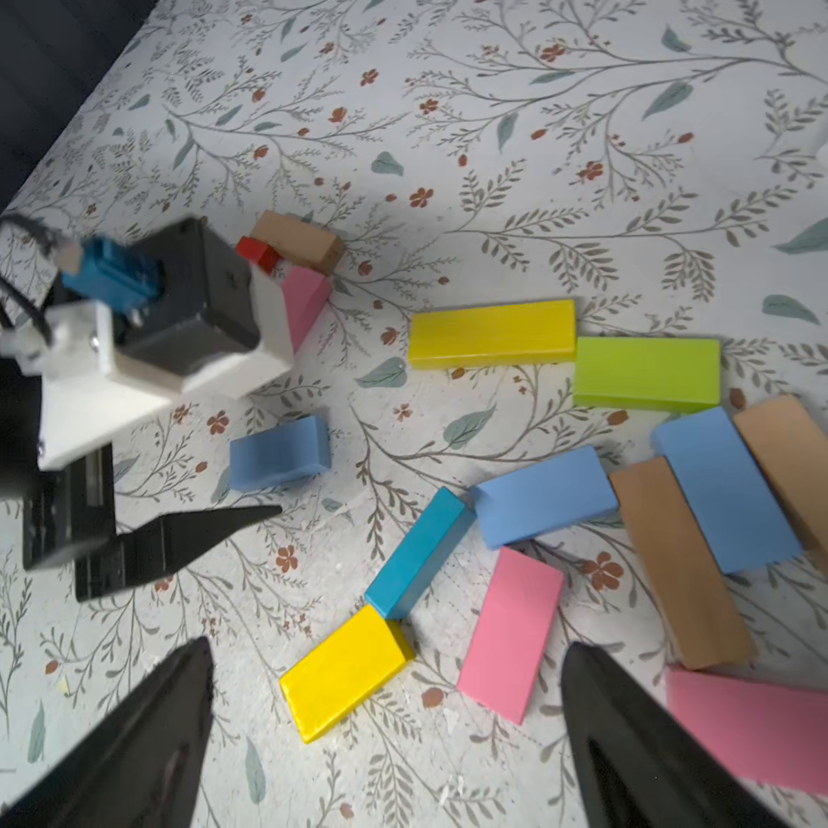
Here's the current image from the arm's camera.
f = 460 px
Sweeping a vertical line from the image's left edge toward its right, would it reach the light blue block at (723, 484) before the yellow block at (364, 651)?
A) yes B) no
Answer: B
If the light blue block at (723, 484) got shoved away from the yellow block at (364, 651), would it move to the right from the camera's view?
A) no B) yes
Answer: B
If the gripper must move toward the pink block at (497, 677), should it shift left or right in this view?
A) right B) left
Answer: A
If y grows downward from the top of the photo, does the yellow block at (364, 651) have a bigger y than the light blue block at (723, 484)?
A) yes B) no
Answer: A
